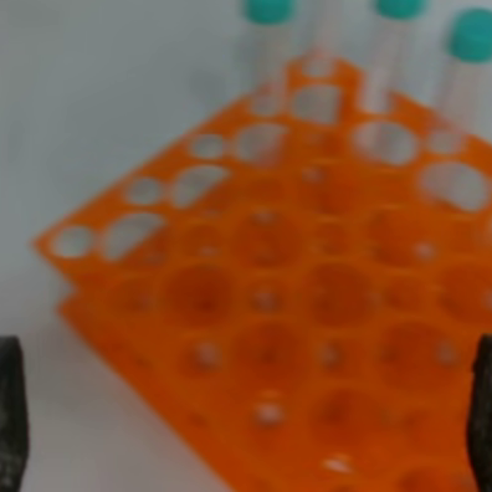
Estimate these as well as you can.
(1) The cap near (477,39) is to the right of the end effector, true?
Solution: Yes.
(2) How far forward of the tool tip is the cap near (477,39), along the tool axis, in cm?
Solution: 17.7
